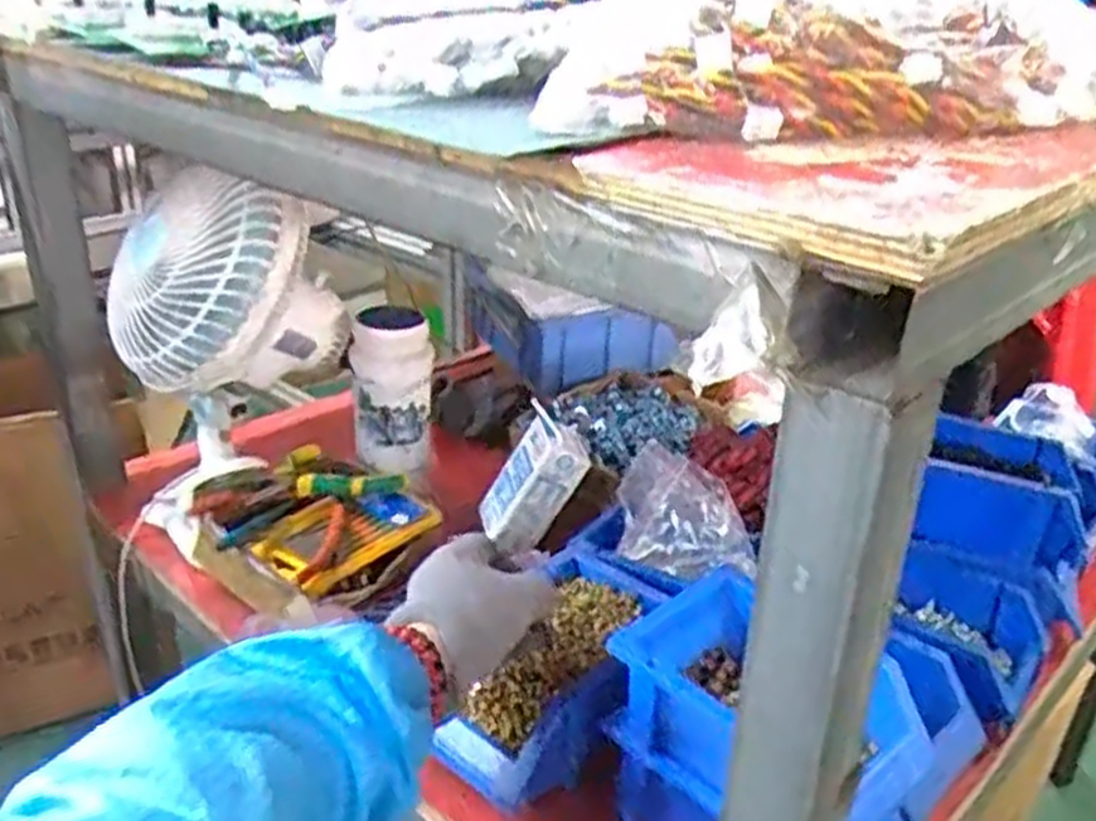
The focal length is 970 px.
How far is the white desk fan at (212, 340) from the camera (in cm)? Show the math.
Endpoints: (199, 165), (199, 484)
Actual size ≈ 26.3 cm
Size in pixels = 484 − 165 = 319 px
Depth = focal length × actual size ÷ size in pixels = 970 × 26.3 ÷ 319 = 80.0 cm
